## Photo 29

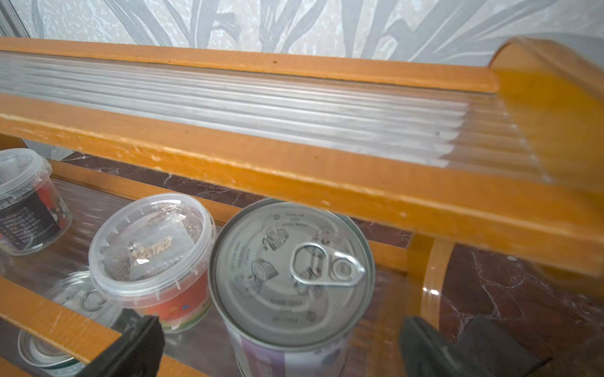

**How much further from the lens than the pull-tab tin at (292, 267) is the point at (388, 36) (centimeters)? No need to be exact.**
The difference in camera distance, the point at (388, 36) minus the pull-tab tin at (292, 267), is 24cm.

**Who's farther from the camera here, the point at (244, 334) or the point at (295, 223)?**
Of the point at (244, 334) and the point at (295, 223), the one with the larger depth is the point at (295, 223).

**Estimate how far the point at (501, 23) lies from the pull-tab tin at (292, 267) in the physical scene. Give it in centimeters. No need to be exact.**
From the pull-tab tin at (292, 267) to the point at (501, 23) it is 38cm.

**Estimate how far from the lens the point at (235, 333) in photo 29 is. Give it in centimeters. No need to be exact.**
Measured from the camera, the point at (235, 333) in photo 29 is 10cm away.

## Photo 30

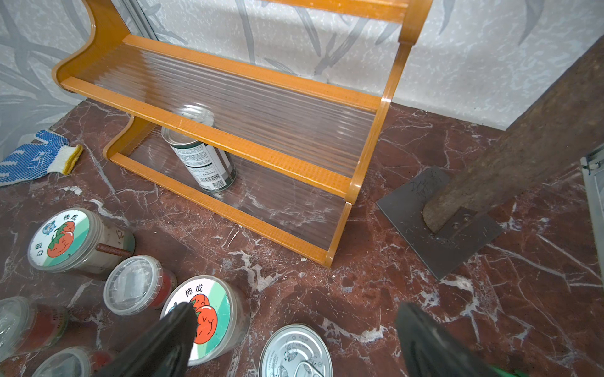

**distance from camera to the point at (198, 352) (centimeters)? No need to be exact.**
The distance from the camera to the point at (198, 352) is 22cm.

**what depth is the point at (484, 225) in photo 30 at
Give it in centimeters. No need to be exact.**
The point at (484, 225) in photo 30 sits 35cm from the camera.

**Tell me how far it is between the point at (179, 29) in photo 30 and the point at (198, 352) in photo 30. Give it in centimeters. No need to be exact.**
The estimated distance from the point at (198, 352) in photo 30 to the point at (179, 29) in photo 30 is 80cm.

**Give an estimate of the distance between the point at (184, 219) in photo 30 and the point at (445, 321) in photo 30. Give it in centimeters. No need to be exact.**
The straight-line distance between the point at (184, 219) in photo 30 and the point at (445, 321) in photo 30 is 44cm.

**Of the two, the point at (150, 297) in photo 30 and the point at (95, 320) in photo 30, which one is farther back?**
Of the two, the point at (150, 297) in photo 30 and the point at (95, 320) in photo 30, the farther is the point at (95, 320) in photo 30.

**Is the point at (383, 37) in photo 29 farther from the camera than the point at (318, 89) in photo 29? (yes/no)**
Yes.

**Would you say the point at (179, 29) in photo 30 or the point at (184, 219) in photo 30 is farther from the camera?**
Seen from the camera, of the point at (179, 29) in photo 30 and the point at (184, 219) in photo 30 the further one is the point at (179, 29) in photo 30.

